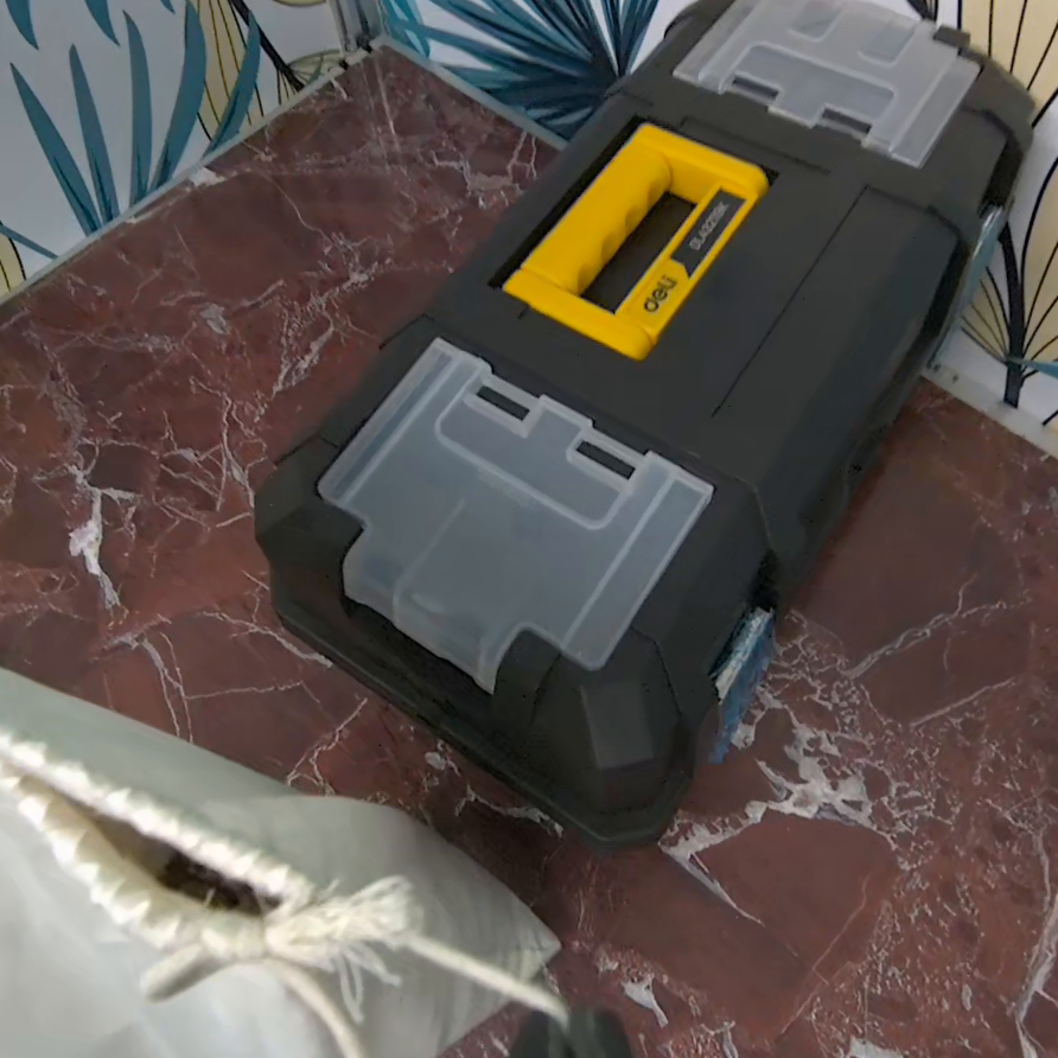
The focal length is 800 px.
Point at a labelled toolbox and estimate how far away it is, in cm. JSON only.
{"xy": [542, 530], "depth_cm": 29.3}
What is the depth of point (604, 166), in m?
0.384
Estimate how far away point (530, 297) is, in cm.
34.5
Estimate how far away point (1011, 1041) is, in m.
0.379
